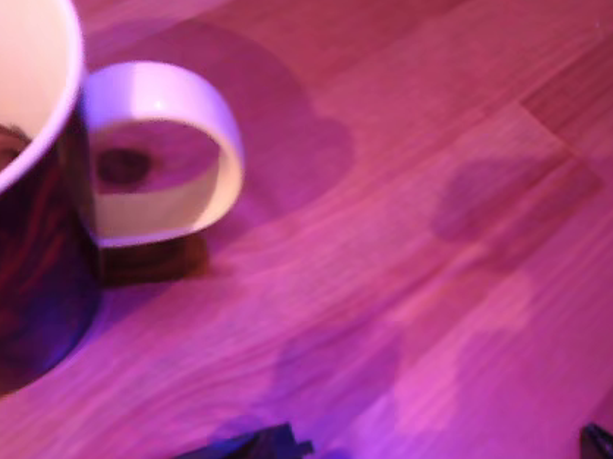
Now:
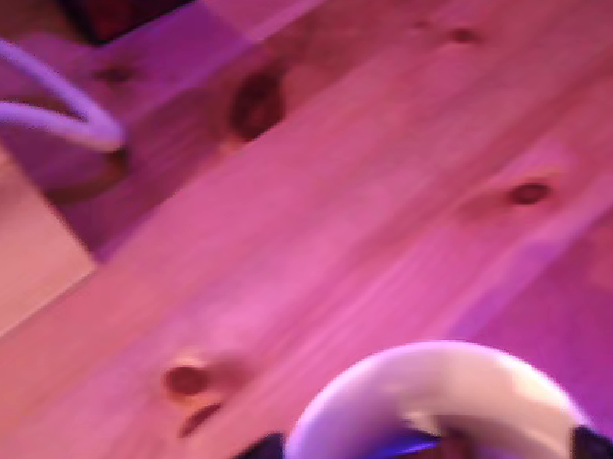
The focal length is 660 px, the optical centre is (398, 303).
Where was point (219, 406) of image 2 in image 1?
out of view
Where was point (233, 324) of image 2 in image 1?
out of view
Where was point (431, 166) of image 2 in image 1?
out of view
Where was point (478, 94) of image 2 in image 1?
out of view
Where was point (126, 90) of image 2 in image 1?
out of view
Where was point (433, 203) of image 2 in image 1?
out of view
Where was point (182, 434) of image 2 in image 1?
out of view
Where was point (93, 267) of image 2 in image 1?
out of view
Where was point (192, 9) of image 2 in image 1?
out of view
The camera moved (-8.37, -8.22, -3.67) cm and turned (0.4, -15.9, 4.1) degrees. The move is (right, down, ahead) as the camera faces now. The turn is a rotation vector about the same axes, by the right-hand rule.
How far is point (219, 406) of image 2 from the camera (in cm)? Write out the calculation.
Match in image 1: out of view, so can't triangulate
Depth by eye ≈ 25.2 cm
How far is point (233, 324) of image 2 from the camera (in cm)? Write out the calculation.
Match in image 1: out of view, so can't triangulate
Depth by eye ≈ 26.8 cm
